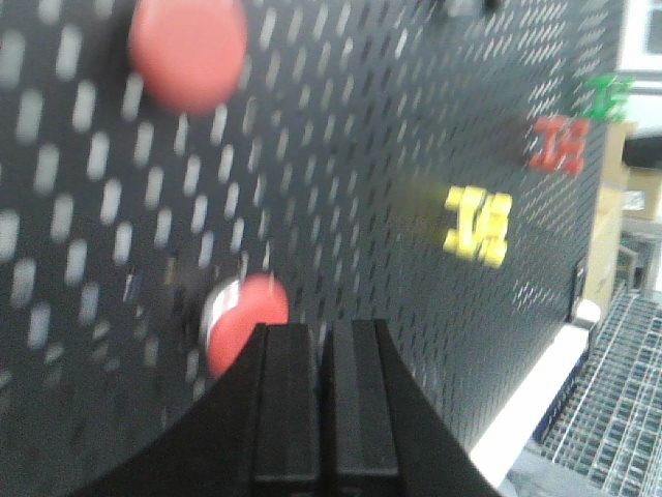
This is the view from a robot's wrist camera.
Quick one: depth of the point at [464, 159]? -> It's 37.5 centimeters away.
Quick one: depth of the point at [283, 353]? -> It's 9.6 centimeters away.
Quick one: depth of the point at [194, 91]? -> It's 16.7 centimeters away.
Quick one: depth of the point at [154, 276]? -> It's 19.3 centimeters away.
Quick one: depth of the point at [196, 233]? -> It's 20.3 centimeters away.
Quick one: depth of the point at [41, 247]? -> It's 16.0 centimeters away.
